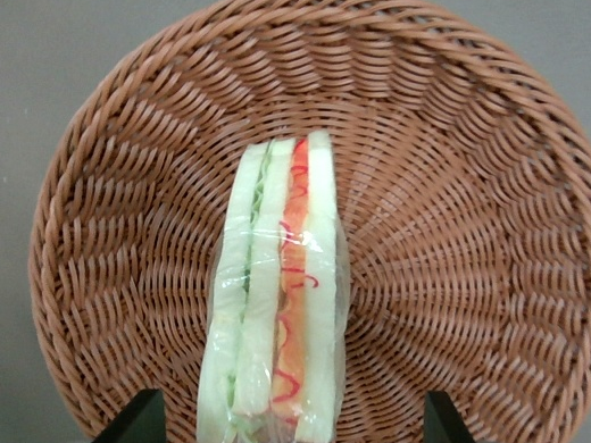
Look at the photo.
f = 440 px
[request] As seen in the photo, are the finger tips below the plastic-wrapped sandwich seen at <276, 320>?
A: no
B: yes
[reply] B
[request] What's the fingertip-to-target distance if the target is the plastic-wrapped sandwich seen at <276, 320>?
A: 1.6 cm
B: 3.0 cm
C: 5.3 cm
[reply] B
